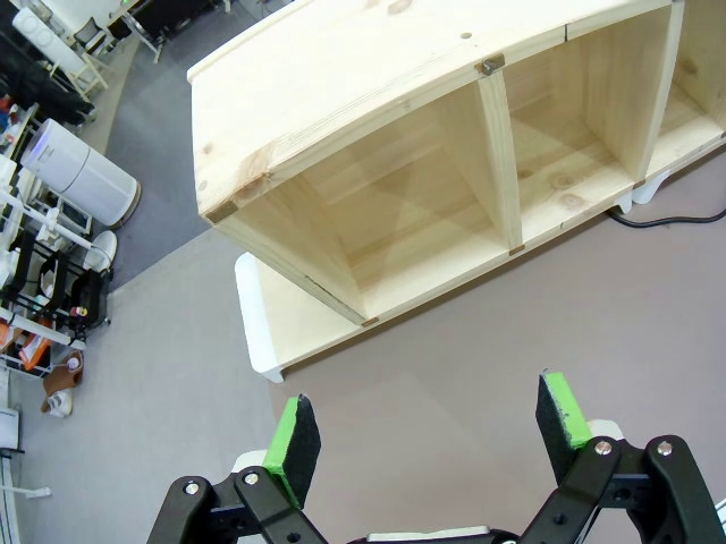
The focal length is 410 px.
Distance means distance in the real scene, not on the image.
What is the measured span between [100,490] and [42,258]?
5.310ft

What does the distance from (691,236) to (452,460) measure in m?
0.428

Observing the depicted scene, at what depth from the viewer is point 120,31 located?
3066 millimetres

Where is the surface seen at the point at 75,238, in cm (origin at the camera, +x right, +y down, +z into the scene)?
(-167.2, -23.0, 197.2)

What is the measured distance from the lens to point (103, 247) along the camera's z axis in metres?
2.137

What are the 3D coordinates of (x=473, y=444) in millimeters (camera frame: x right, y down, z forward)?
(131, 197, 447)

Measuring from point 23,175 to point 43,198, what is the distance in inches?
27.60

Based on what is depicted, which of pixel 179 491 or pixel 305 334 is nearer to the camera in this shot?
pixel 179 491

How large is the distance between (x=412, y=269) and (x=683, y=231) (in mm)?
374

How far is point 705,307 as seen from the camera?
0.382m

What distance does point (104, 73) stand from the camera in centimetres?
377.4

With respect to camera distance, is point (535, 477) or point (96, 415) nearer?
point (535, 477)

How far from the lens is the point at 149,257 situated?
198.3cm

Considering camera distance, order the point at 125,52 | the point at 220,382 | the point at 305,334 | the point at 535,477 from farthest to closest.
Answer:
the point at 125,52 → the point at 220,382 → the point at 305,334 → the point at 535,477

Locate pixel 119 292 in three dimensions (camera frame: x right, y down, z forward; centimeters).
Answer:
(-134.5, 8.2, 199.8)

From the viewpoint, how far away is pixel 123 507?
1.475 metres

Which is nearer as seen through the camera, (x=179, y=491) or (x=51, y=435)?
(x=179, y=491)

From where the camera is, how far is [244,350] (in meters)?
1.522

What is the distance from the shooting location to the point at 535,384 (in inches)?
17.48

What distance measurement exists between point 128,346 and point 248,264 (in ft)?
5.299

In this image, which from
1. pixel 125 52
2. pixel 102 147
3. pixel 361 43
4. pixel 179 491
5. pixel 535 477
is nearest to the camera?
pixel 179 491

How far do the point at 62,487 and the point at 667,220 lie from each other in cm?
279.0

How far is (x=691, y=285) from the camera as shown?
39.9cm
